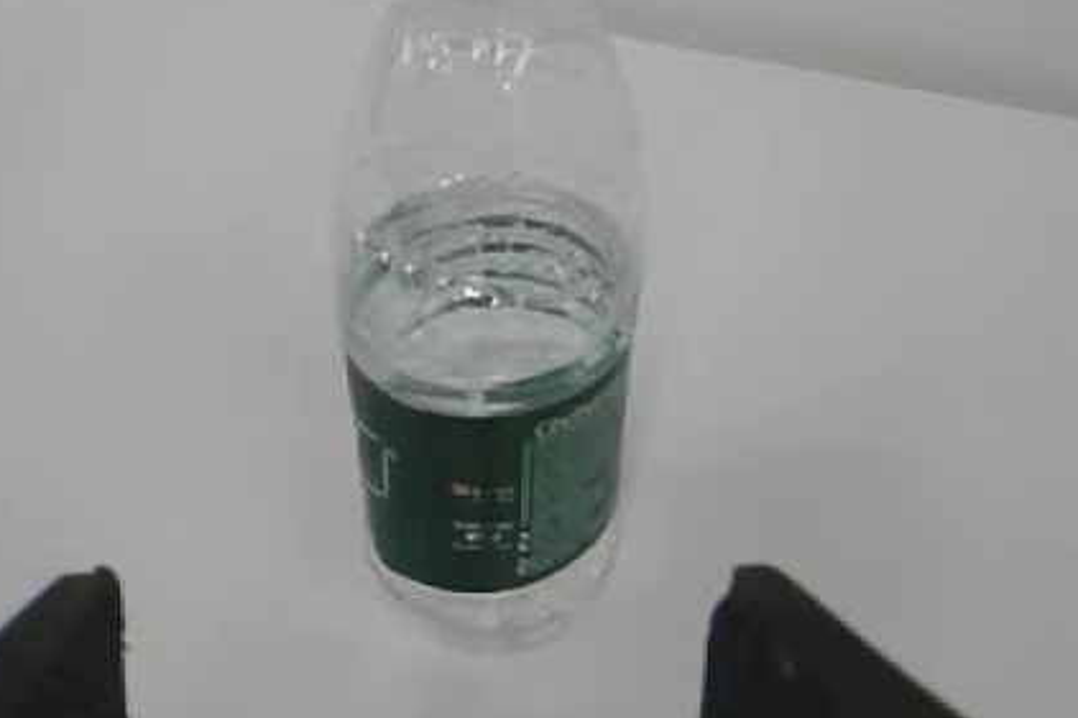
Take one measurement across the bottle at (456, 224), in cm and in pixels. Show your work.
True size ≈ 5.7 cm
Edge pixels: (335, 224), (637, 224)
Apparent size = 637 - 335 = 302 px
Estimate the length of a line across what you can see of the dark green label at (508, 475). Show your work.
True size ≈ 5.5 cm
Edge pixels: (364, 479), (619, 472)
Apparent size = √((619 - 364)² + (479 - 472)²) = 255 px
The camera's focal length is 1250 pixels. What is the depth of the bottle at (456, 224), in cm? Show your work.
Distance from the camera = focal length · true size / apparent size = 1250 · 5.7 / 302 = 23.6 cm
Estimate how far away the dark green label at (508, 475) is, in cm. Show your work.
Distance from the camera = focal length · true size / apparent size = 1250 · 5.5 / 255 = 27.0 cm
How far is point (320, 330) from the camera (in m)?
0.369
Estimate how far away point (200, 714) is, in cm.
28.2
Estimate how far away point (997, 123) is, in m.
0.434
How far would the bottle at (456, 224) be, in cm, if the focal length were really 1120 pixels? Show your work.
Distance from the camera = focal length · true size / apparent size = 1120 · 5.7 / 302 = 21.1 cm
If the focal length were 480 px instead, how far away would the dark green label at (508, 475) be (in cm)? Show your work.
Distance from the camera = focal length · true size / apparent size = 480 · 5.5 / 255 = 10.4 cm
